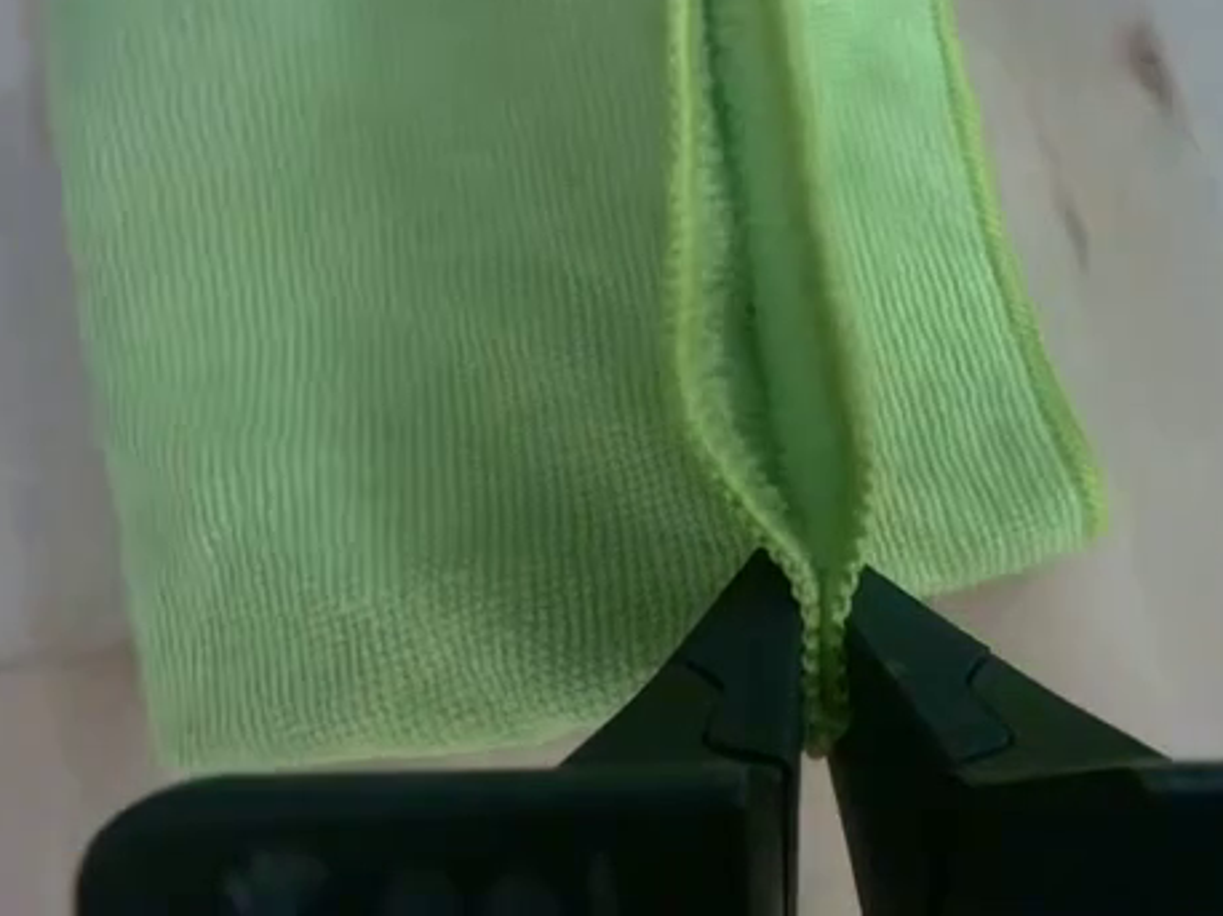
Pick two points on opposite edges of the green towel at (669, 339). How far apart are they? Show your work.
Real size ≈ 14.9 cm
Edge pixels: (92, 363), (1031, 325)
Apparent size = √((1031 − 92)² + (363 − 325)²) = 940 px
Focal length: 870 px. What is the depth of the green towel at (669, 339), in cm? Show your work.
Depth = focal length × real size / apparent size = 870 × 14.9 / 940 = 13.8 cm
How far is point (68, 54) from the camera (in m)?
0.138
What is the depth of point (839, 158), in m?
0.147
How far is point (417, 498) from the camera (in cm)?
12.5
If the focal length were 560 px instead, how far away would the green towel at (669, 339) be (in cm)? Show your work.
Depth = focal length × real size / apparent size = 560 × 14.9 / 940 = 8.9 cm
